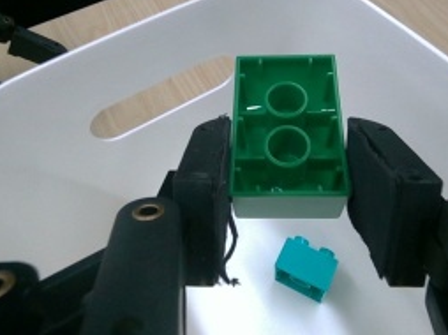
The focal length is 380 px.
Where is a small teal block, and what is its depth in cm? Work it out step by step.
Location: (306, 265)
Edges: (281, 254), (332, 279)
Size in pixels = sqrt((332 - 281)^2 + (279 - 254)^2) = 57 px
Actual size ≈ 2.9 cm
Distance from the camera = focal length * actual size / size in pixels = 380 * 2.9 / 57 = 19.3 cm
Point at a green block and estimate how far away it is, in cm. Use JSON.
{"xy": [288, 166], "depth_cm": 9.3}
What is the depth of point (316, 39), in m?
0.20
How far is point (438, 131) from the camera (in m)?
0.17
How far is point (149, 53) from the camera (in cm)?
17.7
